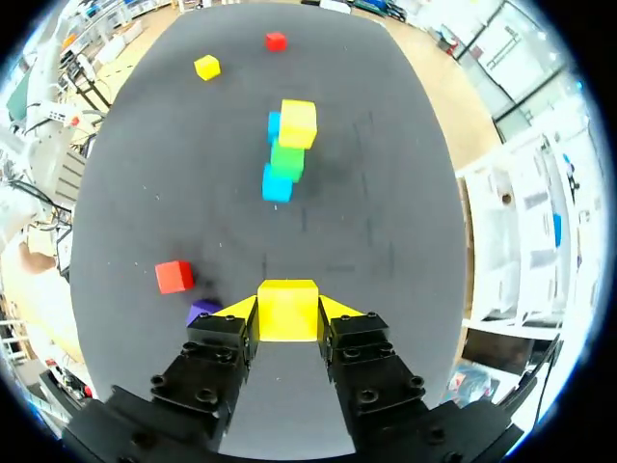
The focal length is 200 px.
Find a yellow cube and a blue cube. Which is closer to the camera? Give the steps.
Yellow cube: at (299, 115), depth ≈ 15.7 cm
Blue cube: at (277, 188), depth ≈ 21.0 cm
Comparison: 15.7 < 21.0
Closer: yellow cube
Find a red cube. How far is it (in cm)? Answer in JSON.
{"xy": [174, 275], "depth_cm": 17.5}
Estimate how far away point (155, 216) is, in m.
0.211
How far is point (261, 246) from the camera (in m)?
0.223
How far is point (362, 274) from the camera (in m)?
0.232
